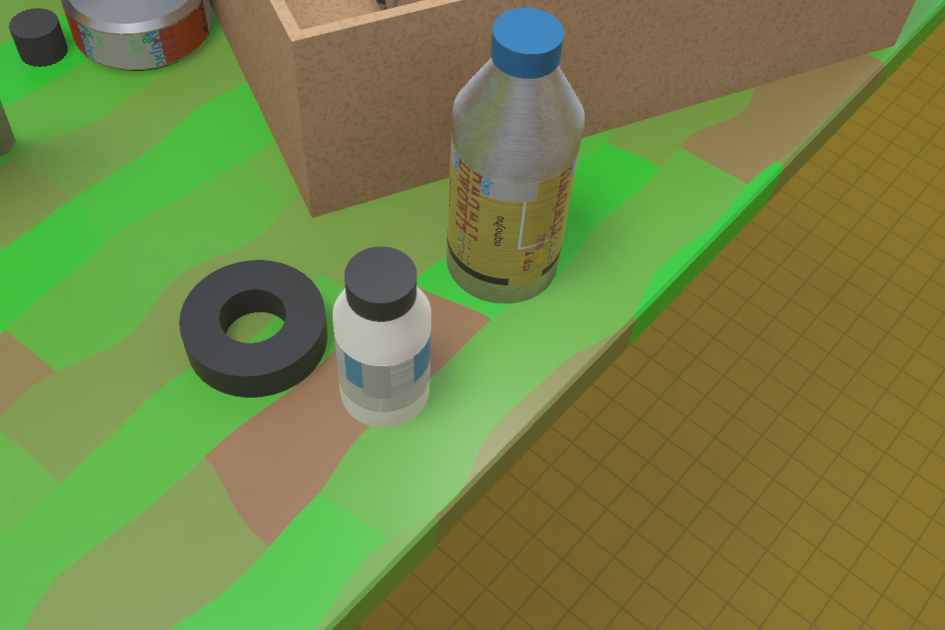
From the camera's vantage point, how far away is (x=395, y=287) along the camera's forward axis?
0.421 metres

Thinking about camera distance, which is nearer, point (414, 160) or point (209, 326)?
point (209, 326)

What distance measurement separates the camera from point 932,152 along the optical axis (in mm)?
1781

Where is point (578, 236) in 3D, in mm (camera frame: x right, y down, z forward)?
(58, -43, 562)

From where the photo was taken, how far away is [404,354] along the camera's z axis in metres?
0.440

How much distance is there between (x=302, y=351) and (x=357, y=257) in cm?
7.7

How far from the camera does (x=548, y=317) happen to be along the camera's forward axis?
0.528m

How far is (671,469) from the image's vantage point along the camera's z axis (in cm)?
139.1

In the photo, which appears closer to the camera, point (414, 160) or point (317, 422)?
point (317, 422)

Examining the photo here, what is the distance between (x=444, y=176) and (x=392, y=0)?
0.385ft

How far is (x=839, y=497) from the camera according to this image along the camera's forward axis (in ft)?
4.522

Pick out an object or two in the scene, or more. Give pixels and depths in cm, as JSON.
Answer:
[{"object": "bottle", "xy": [513, 162], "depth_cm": 44.9}]

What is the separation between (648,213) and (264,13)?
0.231 meters

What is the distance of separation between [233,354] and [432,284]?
11.2 centimetres

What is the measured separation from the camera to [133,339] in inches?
20.00

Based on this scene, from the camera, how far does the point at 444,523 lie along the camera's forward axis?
47.1 cm

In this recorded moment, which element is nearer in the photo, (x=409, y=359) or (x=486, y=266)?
(x=409, y=359)

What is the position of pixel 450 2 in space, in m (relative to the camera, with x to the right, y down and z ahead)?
(-0.010, -0.148, 0.485)
